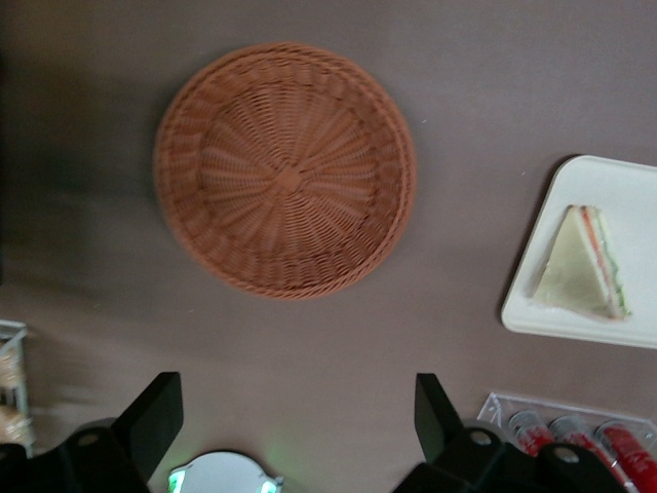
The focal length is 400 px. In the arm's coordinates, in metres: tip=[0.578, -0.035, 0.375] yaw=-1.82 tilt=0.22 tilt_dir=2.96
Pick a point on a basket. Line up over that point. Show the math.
Basket: at (284, 169)
Spot straight below the gripper: (314, 185)
Offset right in the image: about -0.035 m
Offset up in the image: about 0.020 m
Image right, in the arm's axes = (cos(yaw), sin(yaw)) = (cos(-1.82), sin(-1.82)) = (-0.247, -0.969)
Image up, in the arm's axes = (-sin(yaw), cos(yaw)) = (0.969, -0.247)
Move = offset right * image right + offset up * image up = -0.035 * (-0.247, -0.969) + 0.020 * (0.969, -0.247) = (0.028, 0.029) m
New position = tip + move = (0.578, -0.035) + (0.028, 0.029) = (0.606, -0.006) m
Distance to move = sqrt(0.028^2 + 0.029^2) = 0.040 m
Already lined up (within 0.02 m)? 0.040 >= 0.02, so no
